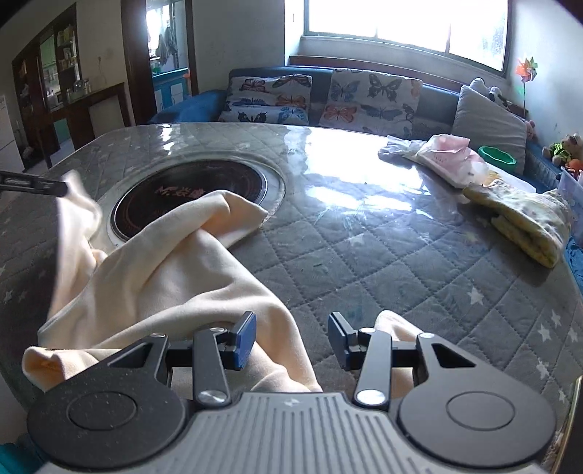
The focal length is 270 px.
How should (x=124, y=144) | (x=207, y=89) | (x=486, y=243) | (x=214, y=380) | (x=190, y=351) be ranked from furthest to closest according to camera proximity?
(x=207, y=89) > (x=124, y=144) > (x=486, y=243) > (x=190, y=351) > (x=214, y=380)

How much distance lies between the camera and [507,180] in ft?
1.43

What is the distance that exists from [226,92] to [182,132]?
1.47 meters

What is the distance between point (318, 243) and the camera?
283 millimetres

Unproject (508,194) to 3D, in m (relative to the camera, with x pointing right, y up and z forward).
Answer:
(0.375, 0.104, 0.349)

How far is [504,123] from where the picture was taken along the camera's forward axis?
4.116 ft

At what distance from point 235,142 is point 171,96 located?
3.33 metres

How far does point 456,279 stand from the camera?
9.61 inches

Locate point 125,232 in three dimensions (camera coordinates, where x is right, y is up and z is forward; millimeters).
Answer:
(-216, 29, 305)

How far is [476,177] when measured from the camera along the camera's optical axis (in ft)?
1.20

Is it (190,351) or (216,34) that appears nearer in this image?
(190,351)

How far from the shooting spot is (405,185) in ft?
1.26

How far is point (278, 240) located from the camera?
0.29 metres

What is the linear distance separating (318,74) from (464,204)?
5.522 ft

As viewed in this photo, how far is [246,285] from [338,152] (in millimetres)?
374

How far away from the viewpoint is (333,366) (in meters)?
0.18

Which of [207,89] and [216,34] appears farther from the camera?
[207,89]

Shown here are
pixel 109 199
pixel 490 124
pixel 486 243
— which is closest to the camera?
pixel 486 243

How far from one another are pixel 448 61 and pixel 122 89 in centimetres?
321.0

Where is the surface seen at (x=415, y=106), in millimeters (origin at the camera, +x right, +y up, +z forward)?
(813, 975, 1457)

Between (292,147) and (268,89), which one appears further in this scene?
(268,89)

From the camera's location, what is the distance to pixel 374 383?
6.3 cm

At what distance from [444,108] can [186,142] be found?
175.6 cm
